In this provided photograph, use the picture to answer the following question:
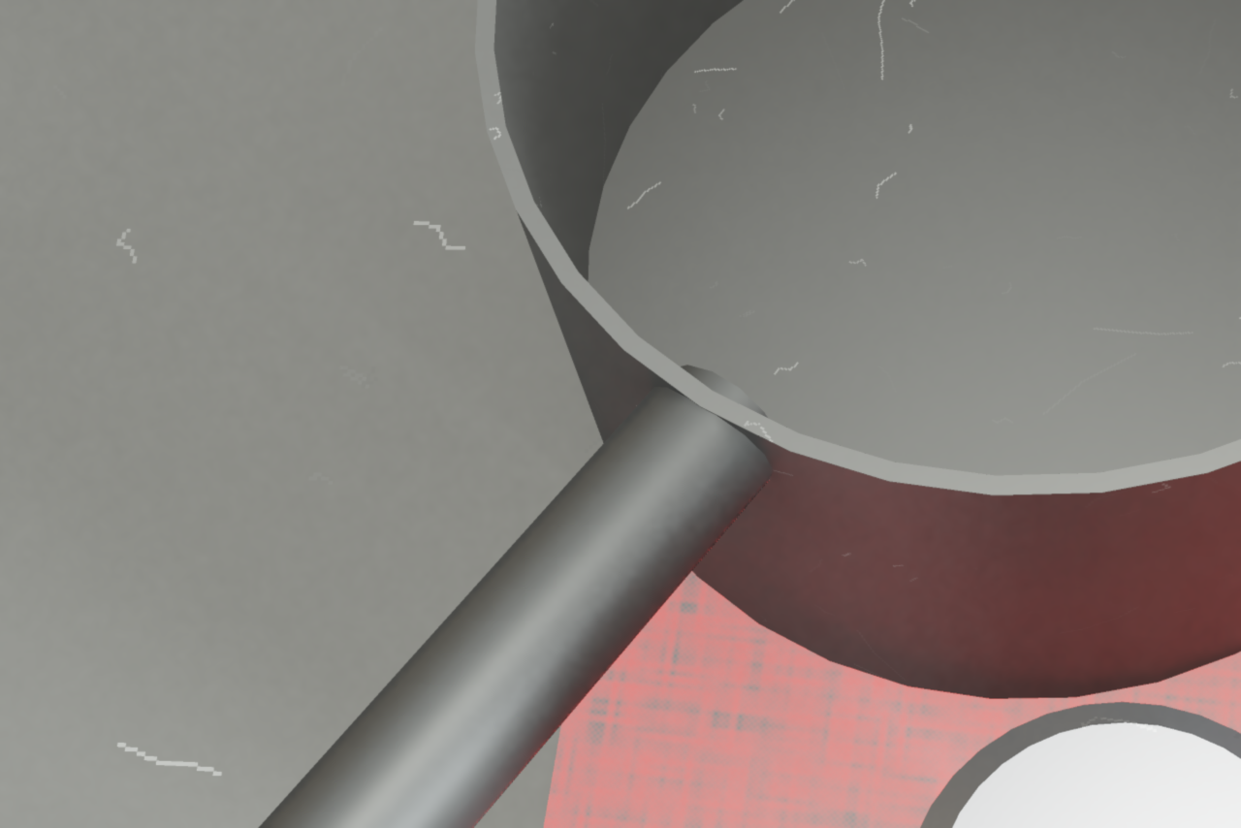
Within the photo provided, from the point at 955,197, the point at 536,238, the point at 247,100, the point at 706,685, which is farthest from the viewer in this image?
the point at 247,100

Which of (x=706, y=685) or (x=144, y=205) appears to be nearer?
(x=706, y=685)

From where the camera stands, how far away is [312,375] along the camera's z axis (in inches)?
19.59

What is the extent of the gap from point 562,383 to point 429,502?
0.110 ft

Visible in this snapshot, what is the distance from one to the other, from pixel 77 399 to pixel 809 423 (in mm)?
140

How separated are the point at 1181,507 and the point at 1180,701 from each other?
83 millimetres

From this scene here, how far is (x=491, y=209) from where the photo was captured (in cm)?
50.8

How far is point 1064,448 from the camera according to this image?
468 millimetres

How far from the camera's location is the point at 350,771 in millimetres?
348

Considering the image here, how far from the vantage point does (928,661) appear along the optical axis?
442mm

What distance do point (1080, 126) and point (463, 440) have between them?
0.426 ft

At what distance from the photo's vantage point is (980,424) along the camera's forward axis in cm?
47.2

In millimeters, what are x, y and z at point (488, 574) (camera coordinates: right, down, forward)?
(-19, 23, 370)

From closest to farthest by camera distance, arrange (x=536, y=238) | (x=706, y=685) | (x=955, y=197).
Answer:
(x=536, y=238), (x=706, y=685), (x=955, y=197)

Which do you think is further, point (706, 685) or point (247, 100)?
point (247, 100)

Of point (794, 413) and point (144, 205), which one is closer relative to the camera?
point (794, 413)

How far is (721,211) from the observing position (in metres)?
0.50

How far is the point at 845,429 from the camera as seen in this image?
47.4cm

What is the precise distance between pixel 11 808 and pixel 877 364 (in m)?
0.17

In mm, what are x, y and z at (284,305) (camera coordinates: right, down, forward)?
(-64, -21, 505)

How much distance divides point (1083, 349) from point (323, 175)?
15.2 centimetres

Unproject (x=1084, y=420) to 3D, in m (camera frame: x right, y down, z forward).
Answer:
(0.083, 0.001, 0.470)

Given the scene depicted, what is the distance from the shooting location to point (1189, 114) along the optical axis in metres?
0.49
